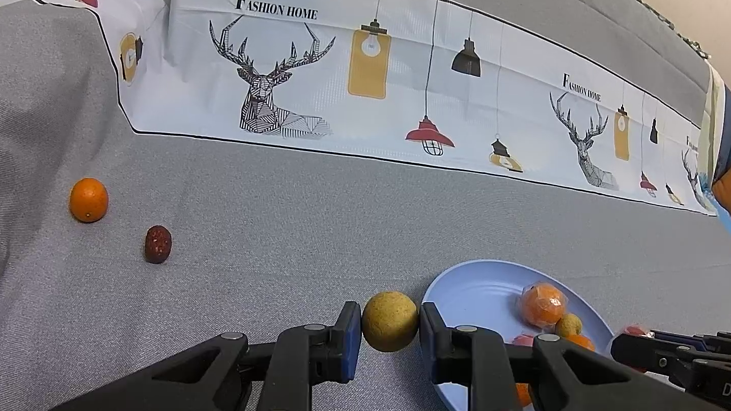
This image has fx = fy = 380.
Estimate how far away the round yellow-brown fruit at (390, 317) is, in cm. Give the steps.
Actual span ≈ 2.4 cm
Endpoints: (390, 291), (390, 352)
Apparent span = 352 - 291 = 61 px
Distance = focal length · actual span / apparent span = 380 · 2.4 / 61 = 15.0 cm
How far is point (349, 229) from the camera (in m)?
0.367
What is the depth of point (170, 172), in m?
0.341
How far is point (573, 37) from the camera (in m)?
0.663
